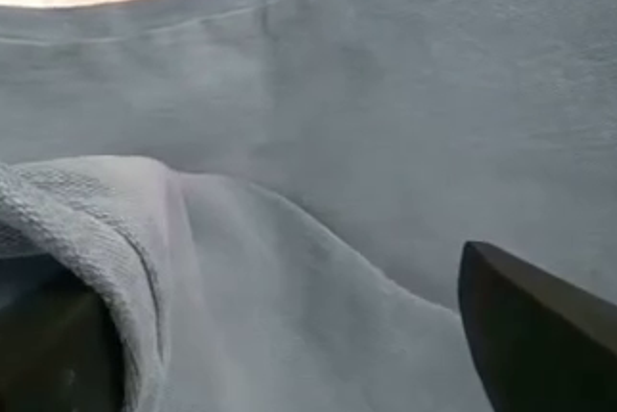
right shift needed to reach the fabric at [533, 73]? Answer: Yes
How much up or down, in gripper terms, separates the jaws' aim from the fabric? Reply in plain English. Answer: Viewed through the wrist-mounted camera, the fabric is displaced vertically from the gripper's boresight by 1.2 cm up.
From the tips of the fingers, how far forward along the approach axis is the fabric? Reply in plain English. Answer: Along the gripper's pointing direction, the fabric lies ahead of the fingertips by 10.8 cm.
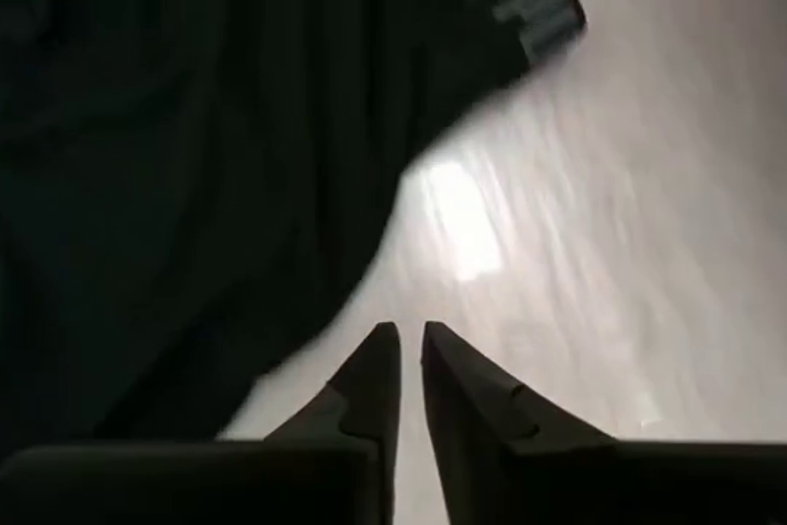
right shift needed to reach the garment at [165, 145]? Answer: No
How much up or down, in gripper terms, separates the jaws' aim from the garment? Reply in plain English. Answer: Viewed through the wrist-mounted camera, the garment is displaced vertically from the gripper's boresight by 3.2 cm up.
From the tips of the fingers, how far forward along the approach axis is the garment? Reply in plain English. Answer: Along the gripper's pointing direction, the garment lies ahead of the fingertips by 11.9 cm.
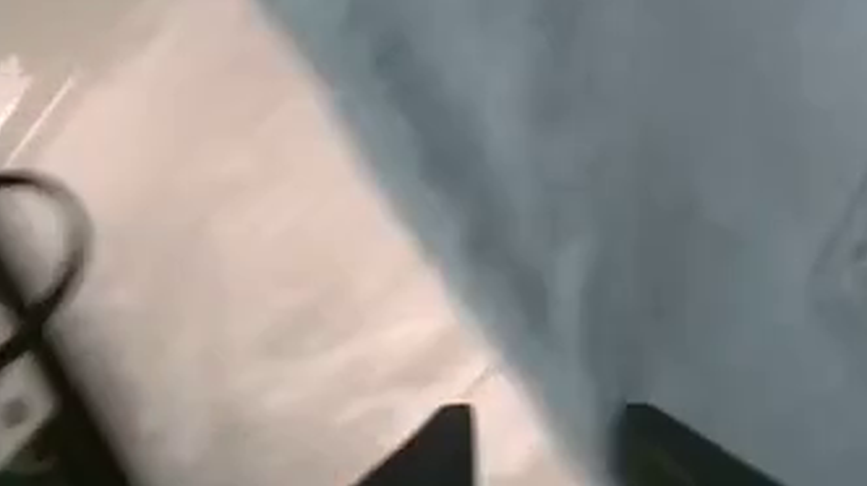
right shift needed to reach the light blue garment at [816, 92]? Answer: Yes
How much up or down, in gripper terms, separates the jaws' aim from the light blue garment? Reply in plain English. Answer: Viewed through the wrist-mounted camera, the light blue garment is displaced vertically from the gripper's boresight by 3.4 cm up.
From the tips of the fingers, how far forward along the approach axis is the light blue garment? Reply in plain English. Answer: Along the gripper's pointing direction, the light blue garment lies ahead of the fingertips by 10.9 cm.
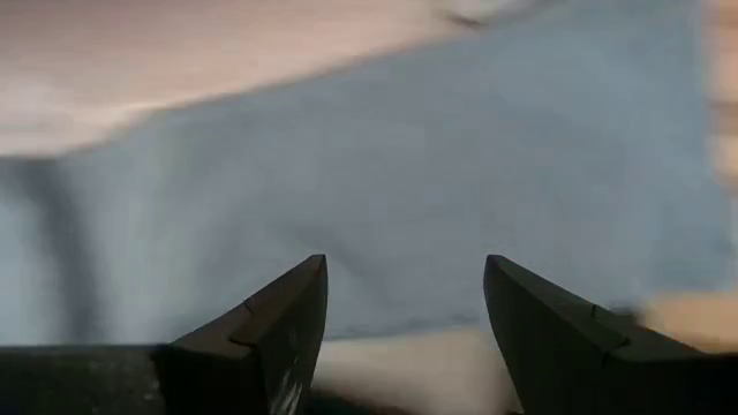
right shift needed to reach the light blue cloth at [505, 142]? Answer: Yes
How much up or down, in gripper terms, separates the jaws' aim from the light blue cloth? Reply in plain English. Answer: Viewed through the wrist-mounted camera, the light blue cloth is displaced vertically from the gripper's boresight by 0.9 cm up.
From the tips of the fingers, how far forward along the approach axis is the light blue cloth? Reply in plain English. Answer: Along the gripper's pointing direction, the light blue cloth lies ahead of the fingertips by 16.0 cm.
